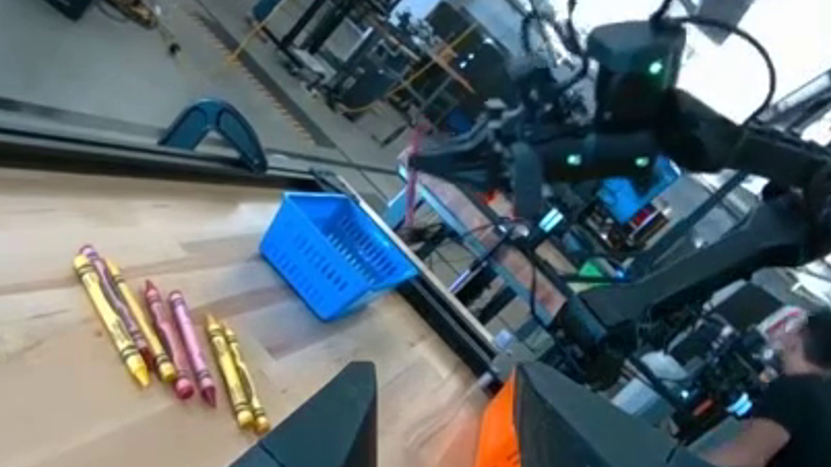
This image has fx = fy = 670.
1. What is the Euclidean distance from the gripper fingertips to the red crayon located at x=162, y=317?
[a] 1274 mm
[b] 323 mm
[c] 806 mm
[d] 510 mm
b
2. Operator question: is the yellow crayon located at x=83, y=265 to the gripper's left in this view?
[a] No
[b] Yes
b
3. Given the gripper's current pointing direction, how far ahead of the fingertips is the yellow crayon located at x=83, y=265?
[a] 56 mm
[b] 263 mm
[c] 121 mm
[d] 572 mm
b
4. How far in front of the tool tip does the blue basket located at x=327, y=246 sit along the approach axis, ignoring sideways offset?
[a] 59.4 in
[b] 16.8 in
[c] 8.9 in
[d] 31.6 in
b
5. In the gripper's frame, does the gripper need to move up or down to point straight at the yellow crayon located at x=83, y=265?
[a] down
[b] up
a
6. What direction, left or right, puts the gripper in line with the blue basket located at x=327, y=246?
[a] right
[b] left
b
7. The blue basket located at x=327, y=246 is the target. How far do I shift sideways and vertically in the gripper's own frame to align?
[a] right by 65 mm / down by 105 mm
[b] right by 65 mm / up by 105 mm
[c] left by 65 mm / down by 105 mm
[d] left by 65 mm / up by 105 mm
c
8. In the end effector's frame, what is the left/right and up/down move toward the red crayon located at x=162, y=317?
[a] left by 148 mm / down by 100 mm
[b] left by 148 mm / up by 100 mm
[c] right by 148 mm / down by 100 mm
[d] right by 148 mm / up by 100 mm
a
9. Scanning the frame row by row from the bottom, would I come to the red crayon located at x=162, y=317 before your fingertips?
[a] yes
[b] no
b
